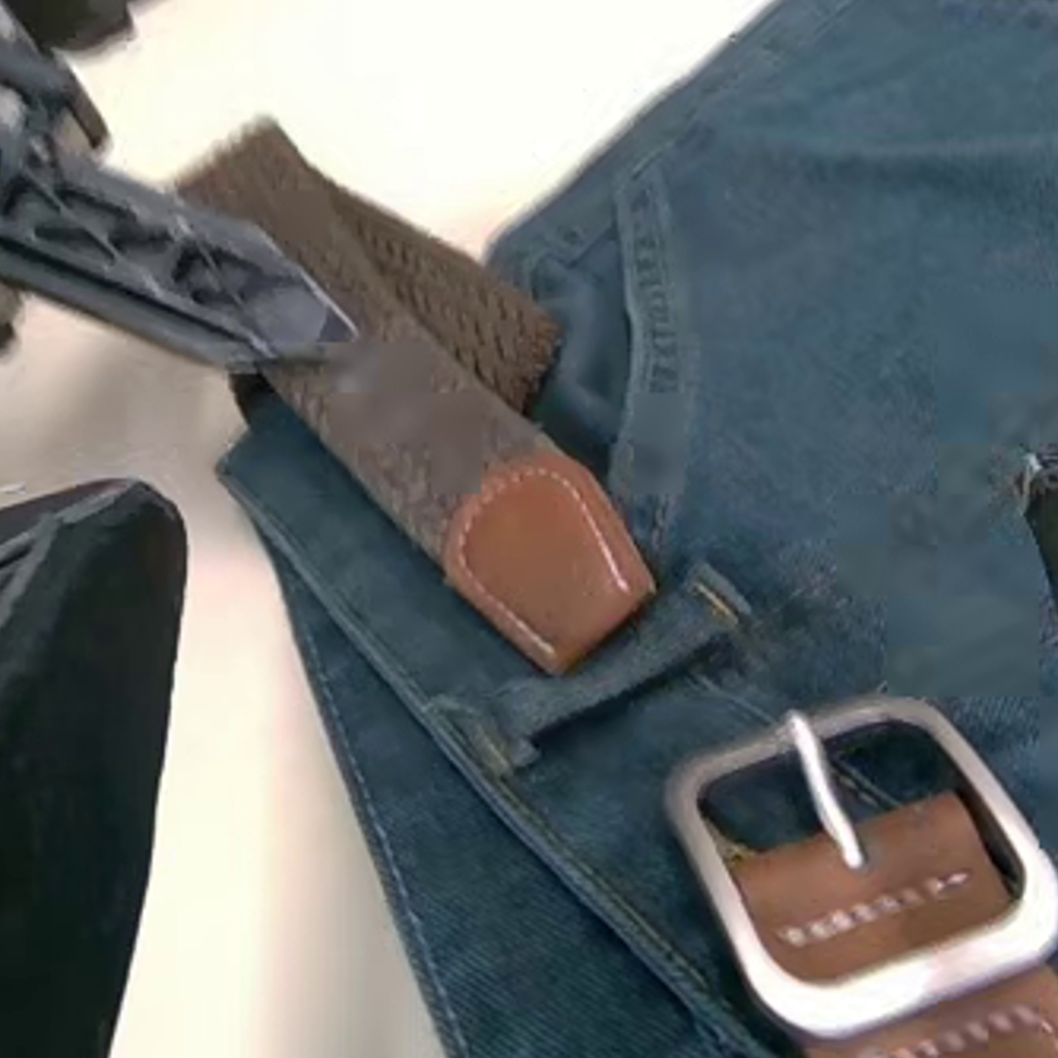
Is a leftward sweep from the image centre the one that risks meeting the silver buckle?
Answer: No
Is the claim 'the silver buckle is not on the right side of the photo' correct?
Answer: No
